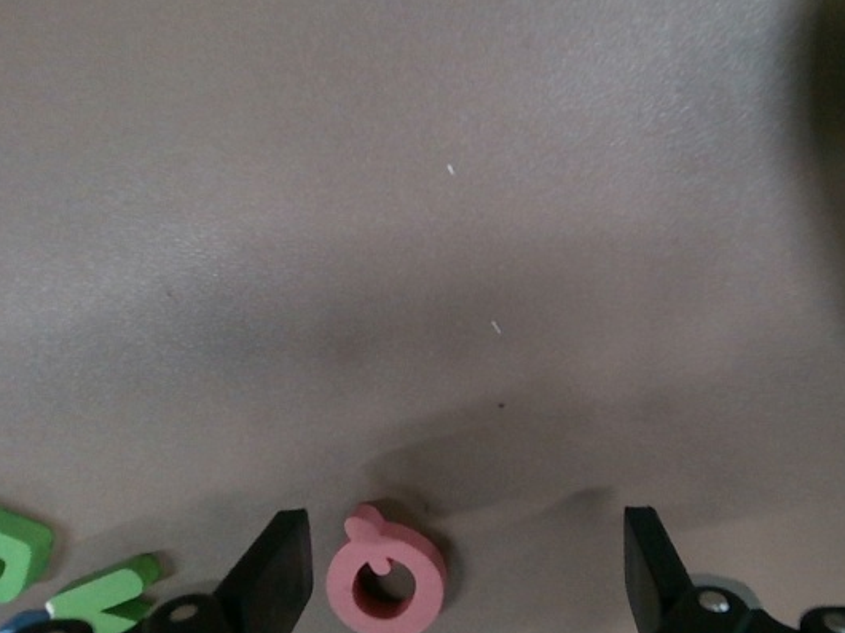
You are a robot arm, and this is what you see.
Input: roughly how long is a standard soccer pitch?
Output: a standard soccer pitch is about 105 metres long.
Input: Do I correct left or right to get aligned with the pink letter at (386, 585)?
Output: left
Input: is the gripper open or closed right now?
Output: wide open
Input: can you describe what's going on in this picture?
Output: a robot gripper with two black fingers is over a plain greyish-brown surface. a pink letter-like piece with a round hole lies between the fingers, and some green pieces sit off to the left. most of the surface is empty apart from a few tiny specks.
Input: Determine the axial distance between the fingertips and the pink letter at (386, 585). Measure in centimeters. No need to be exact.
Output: 1
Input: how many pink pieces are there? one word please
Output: one
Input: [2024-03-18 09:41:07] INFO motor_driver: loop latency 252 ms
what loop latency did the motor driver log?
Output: the logged loop latency was 252 ms.
